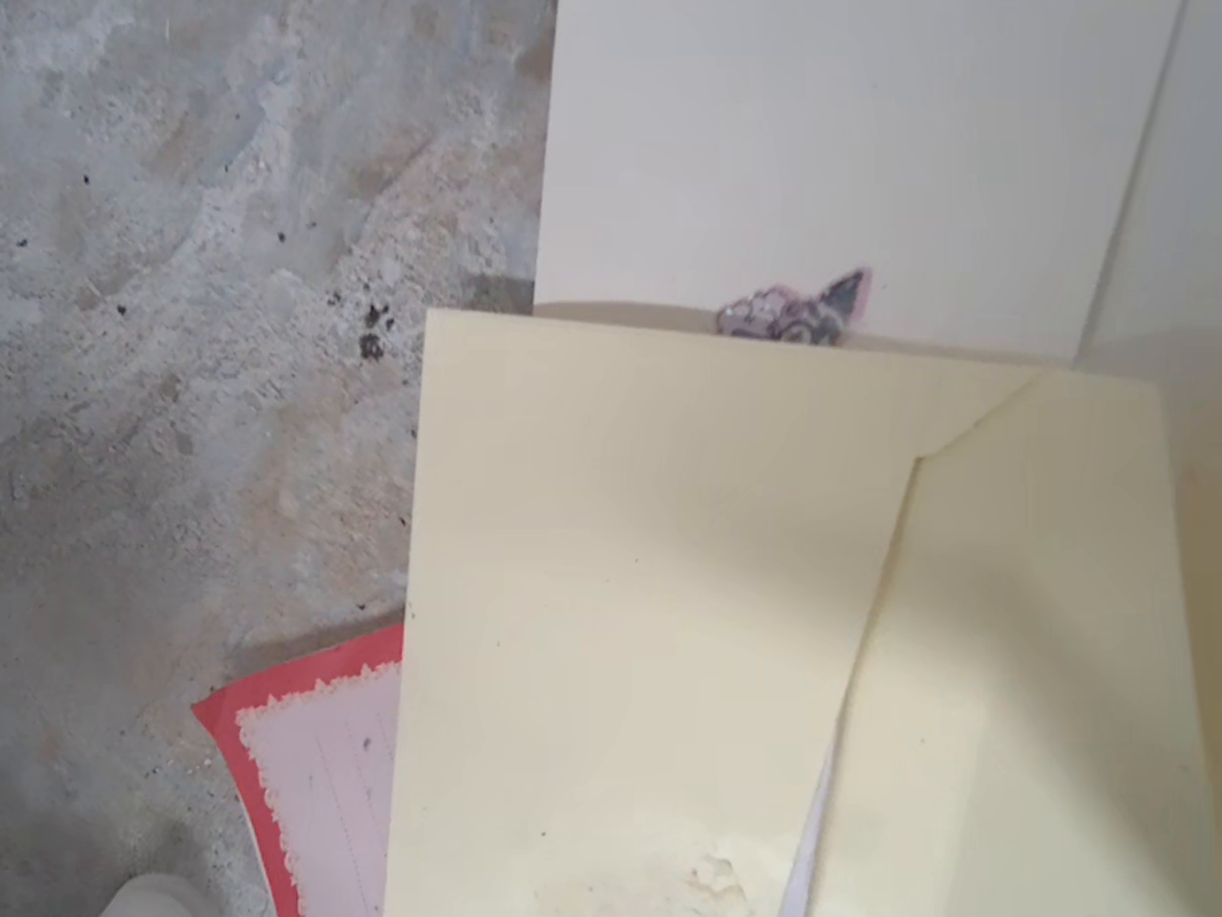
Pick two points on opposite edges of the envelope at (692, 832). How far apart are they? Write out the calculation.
Physical size ≈ 15.0 cm
Opposite edges: (392, 815), (1213, 862)
Apparent size = √((1213 − 392)² + (862 − 815)²) = 822 px
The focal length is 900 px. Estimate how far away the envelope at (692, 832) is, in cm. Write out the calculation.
Depth = focal length × physical size / apparent size = 900 × 15.0 / 822 = 16.4 cm
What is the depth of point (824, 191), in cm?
15.3
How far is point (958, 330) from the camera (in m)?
0.147
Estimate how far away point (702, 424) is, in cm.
16.4
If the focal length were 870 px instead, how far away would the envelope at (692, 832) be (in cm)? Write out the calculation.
Depth = focal length × physical size / apparent size = 870 × 15.0 / 822 = 15.9 cm
